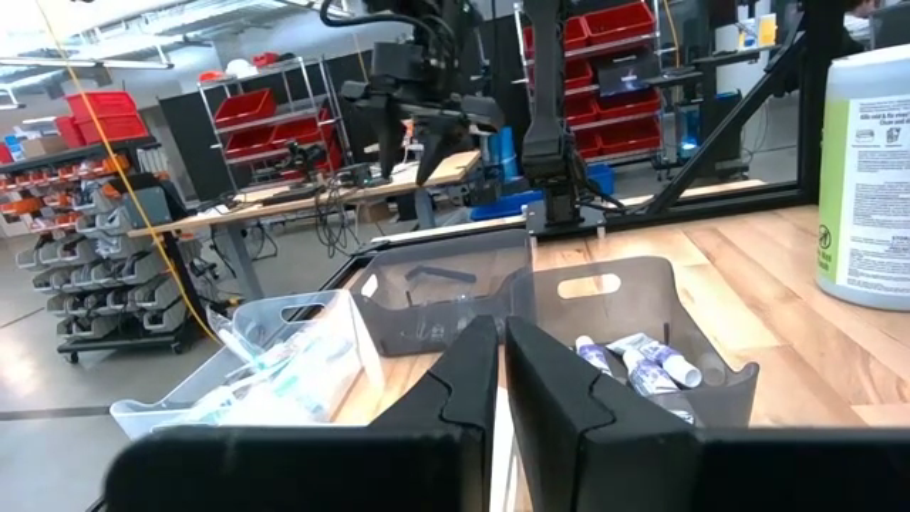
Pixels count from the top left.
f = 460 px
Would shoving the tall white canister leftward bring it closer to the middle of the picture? Yes.
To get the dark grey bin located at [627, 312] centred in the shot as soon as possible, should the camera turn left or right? Right.
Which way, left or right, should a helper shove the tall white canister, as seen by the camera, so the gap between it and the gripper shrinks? Left.
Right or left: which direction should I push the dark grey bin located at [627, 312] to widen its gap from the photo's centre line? Right.
